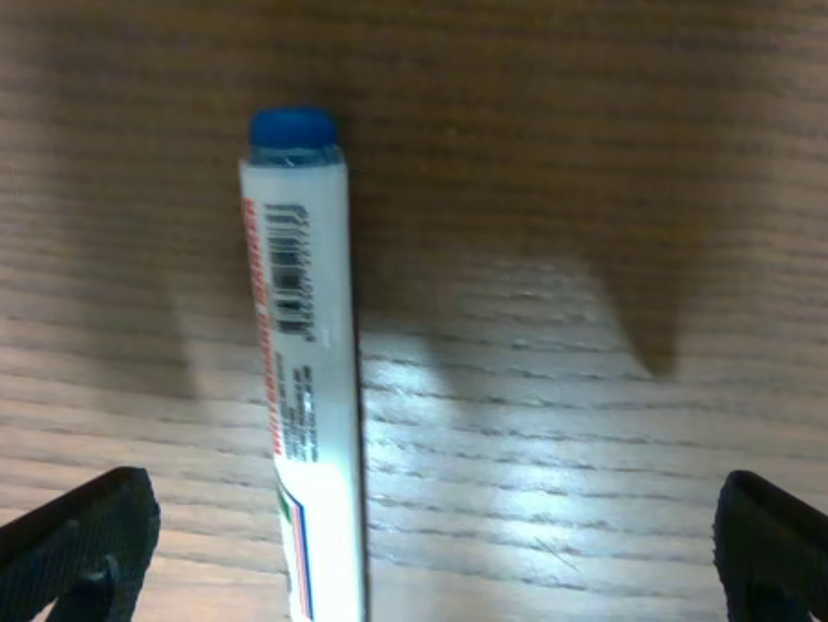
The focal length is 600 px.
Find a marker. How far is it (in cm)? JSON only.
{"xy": [295, 174], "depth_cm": 8.4}
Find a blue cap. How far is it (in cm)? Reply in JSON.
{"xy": [286, 127], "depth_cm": 8.5}
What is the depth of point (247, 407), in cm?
11.5
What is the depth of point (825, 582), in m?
0.07
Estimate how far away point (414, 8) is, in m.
0.09
